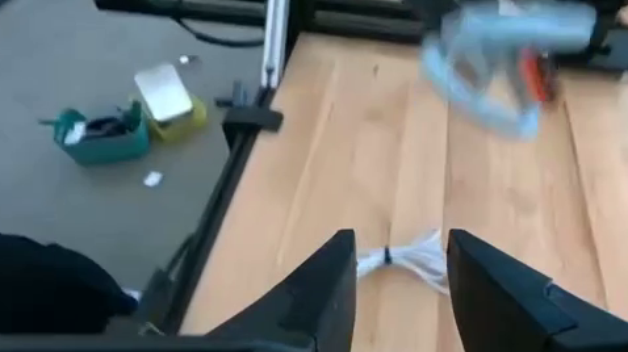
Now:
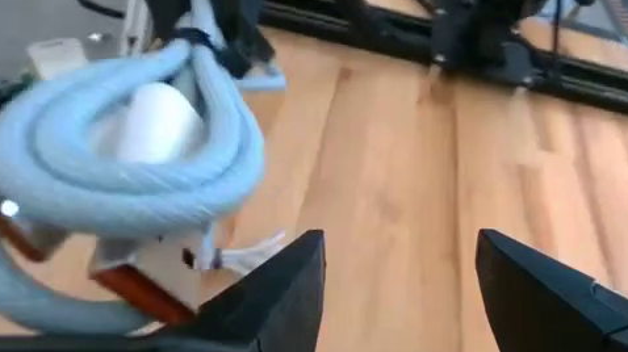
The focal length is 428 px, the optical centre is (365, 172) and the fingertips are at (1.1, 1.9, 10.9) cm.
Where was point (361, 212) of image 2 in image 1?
[496, 208]
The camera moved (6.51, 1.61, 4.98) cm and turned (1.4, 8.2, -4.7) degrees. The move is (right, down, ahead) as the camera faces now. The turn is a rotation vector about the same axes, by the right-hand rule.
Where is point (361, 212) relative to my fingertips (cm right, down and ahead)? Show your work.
In image 1: (496, 208)
Lens distortion: small
Without the rotation = (496, 208) rotated by (-1.4, -8.2, 4.7) degrees = (428, 225)
Parallax in x = 428 - 361 = 67 px
Pixels from centre = 428 - 365 = 63 px
Depth = (focal length * move right - pixels from centre * move ahead) / parallax = (428 * 6.51 - 63 * 4.98) / 67 = (2786.28 - 313.74) / 67 = 2472.54 / 67 = 36.9 cm
Right of the camera = (x - centre x) * depth / focal length = (361 - 365) * 36.9 / 428 = -0.3 cm
Down from the camera = (y - centre y) * depth / focal length = (212 - 172) * 36.9 / 428 = 3.4 cm
Offset = (right, down, depth) - fingertips = (-0.3, 3.4, 36.9) - (1.1, 1.9, 10.9) = (-1.4, 1.5, 26.0) cm
If I closed now, would that point be between the fingertips? no
